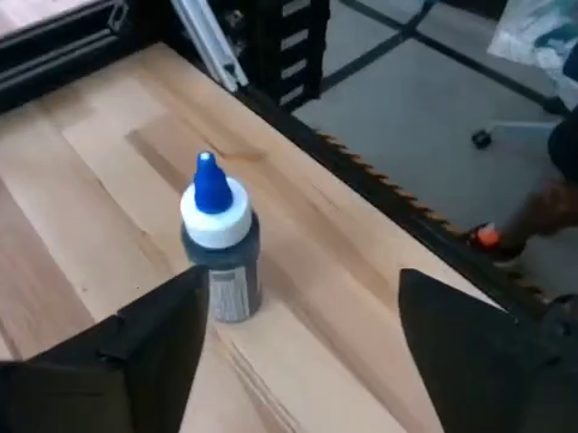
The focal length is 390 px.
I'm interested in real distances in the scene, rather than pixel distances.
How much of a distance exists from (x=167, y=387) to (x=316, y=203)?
207 millimetres

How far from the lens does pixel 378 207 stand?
0.272 m

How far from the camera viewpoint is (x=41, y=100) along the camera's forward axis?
32.4 cm

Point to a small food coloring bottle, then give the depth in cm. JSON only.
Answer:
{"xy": [216, 245], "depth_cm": 15.7}

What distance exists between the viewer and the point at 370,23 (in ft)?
6.052

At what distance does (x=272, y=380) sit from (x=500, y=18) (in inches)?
82.61

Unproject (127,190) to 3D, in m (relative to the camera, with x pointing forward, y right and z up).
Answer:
(0.274, -0.116, 0.018)

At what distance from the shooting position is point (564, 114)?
1.514 meters

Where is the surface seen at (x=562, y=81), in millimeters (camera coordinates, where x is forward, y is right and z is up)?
(1493, 1032, 511)

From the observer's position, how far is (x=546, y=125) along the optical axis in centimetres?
138.0

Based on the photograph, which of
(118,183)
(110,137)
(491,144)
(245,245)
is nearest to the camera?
(245,245)

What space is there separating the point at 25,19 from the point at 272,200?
332 millimetres

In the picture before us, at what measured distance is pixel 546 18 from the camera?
154.9 centimetres

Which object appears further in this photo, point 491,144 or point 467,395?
point 491,144

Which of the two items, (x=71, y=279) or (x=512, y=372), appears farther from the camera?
(x=71, y=279)

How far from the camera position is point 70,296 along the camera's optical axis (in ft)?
0.748

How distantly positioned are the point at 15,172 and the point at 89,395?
0.299 meters

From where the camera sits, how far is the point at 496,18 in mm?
1805
